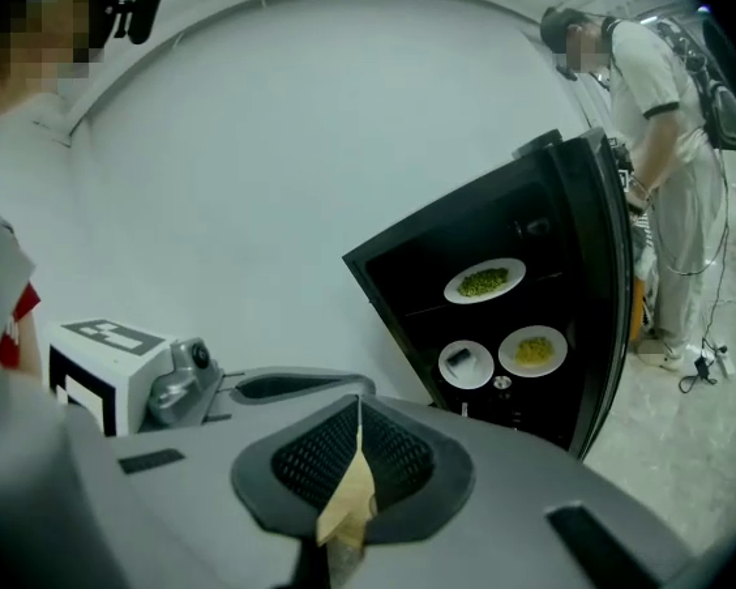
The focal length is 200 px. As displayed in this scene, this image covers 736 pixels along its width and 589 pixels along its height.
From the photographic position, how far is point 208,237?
2.099 feet

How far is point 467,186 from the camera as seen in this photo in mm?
228

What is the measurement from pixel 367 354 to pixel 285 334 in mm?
372

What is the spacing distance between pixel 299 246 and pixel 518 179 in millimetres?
709

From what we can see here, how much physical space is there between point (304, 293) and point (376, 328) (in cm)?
34.3

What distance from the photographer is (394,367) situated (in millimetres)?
915

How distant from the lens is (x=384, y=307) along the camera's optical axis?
39.7 centimetres

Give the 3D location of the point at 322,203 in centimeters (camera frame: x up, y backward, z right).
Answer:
(36.2, -73.0, -17.6)

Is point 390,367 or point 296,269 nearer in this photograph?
point 296,269

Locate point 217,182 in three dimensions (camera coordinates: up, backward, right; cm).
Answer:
(45.8, -61.4, -60.0)

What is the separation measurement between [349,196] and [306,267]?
1.091ft

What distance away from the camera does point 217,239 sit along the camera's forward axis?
651 mm

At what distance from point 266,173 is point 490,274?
0.830 metres

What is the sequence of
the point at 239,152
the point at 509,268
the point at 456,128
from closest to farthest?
the point at 509,268 < the point at 239,152 < the point at 456,128

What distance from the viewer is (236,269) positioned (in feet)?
2.259

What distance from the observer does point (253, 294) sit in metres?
0.718

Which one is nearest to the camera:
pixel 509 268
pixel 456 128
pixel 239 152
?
pixel 509 268

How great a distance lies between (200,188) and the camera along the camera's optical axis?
599 millimetres

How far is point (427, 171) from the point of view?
0.804 m

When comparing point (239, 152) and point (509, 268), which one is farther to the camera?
point (239, 152)

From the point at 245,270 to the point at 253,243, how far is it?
11.2cm

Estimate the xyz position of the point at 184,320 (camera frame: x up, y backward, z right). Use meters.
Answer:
(-0.106, -0.651, -0.783)

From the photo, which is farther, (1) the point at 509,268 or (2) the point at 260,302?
(2) the point at 260,302
